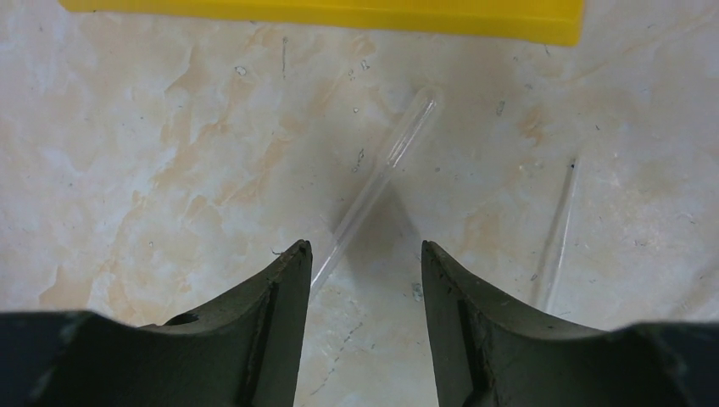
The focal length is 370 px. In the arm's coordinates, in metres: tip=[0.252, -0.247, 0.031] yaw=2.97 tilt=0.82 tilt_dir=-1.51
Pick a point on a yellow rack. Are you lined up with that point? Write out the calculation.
Yellow rack: pixel (535, 20)
Going straight down, the gripper lands at: (374, 243)
Error right in the picture ≈ 0.062 m
Error up in the picture ≈ 0.086 m
Picture right, in the arm's axes = (cos(yaw), sin(yaw)) = (cos(2.97), sin(2.97)) = (-0.985, 0.171)
Picture up, in the arm's axes = (-sin(yaw), cos(yaw)) = (-0.171, -0.985)
Move = error right · picture right + error up · picture up = 0.062 · (-0.985, 0.171) + 0.086 · (-0.171, -0.985) = (-0.076, -0.074) m
New position = tip + move = (0.252, -0.247) + (-0.076, -0.074) = (0.176, -0.321) m
Length of the move = √((-0.076)² + (-0.074)²) = 0.106 m
Lined up (within 0.02 m)? 0.106 ≥ 0.02, so no
